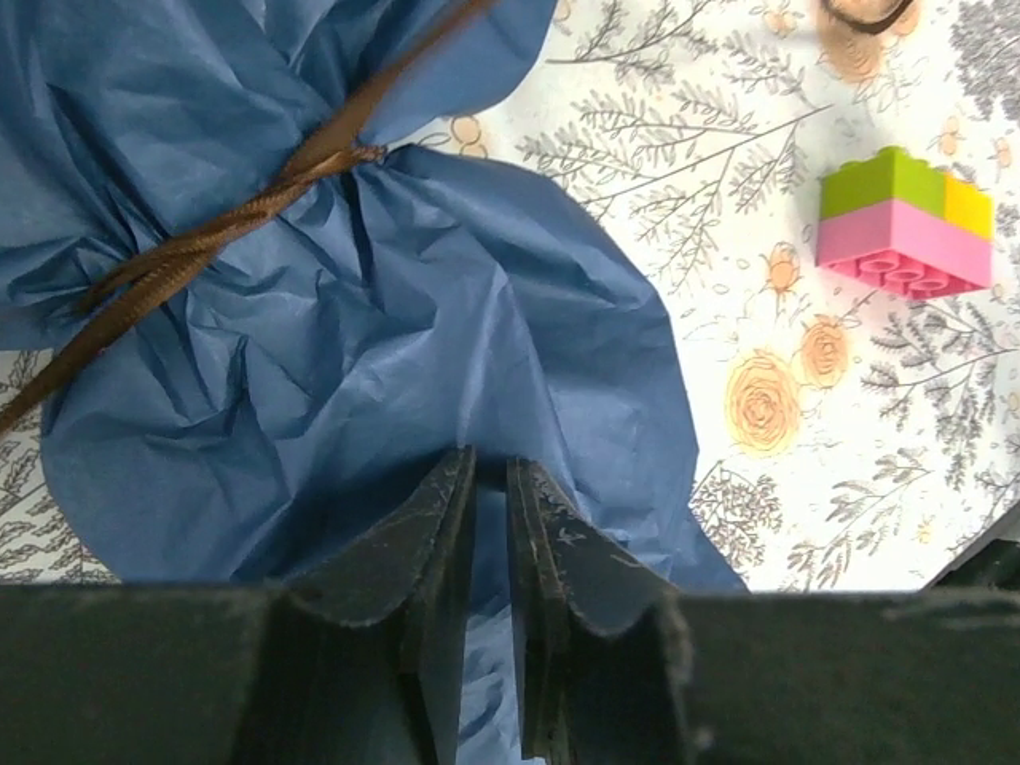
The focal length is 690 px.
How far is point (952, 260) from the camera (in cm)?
26.2
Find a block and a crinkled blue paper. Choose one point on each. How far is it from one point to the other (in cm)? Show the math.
Block: at (888, 246), depth: about 24.7 cm
Crinkled blue paper: at (429, 317), depth: about 13.8 cm
Difference in the image plane: about 16.0 cm
Depth difference = 24.7 - 13.8 = 10.9 cm
Total distance = sqrt(difference in the image plane^2 + depth difference^2) = sqrt(16.0^2 + 10.9^2) = 19.4 cm
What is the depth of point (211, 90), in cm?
12.1
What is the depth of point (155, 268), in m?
0.122
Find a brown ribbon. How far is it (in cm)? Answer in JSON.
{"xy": [161, 270], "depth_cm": 12.2}
